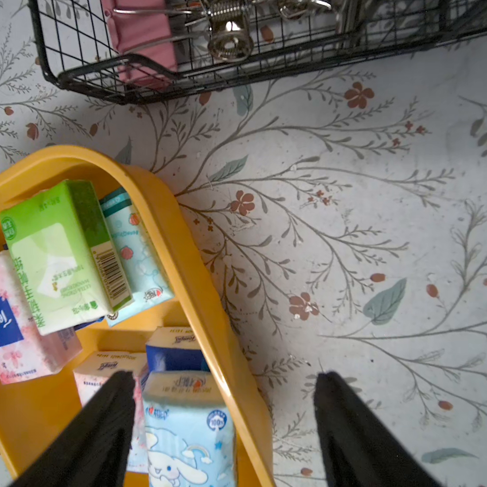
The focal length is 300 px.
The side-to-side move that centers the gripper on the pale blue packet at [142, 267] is 57 mm left.
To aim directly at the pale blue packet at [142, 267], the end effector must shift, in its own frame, down.
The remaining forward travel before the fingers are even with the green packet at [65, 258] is 76 mm.
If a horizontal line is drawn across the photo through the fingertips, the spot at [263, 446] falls below it.
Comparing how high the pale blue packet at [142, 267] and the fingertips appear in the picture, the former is higher.
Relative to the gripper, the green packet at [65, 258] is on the left.
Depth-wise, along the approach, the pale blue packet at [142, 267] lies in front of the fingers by 96 mm.
